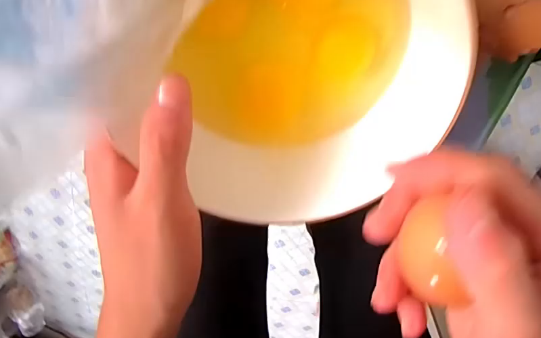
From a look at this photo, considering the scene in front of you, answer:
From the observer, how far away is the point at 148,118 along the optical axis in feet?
0.534

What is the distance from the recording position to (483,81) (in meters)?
0.234

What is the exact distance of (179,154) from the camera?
0.536 feet

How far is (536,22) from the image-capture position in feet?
0.541

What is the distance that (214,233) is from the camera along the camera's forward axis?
1.251 feet

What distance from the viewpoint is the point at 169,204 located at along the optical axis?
0.161 m

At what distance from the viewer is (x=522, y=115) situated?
82.0 cm

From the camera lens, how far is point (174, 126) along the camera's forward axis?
16.1 centimetres

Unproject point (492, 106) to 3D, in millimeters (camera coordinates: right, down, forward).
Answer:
(144, -40, 242)

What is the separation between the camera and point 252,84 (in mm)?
201
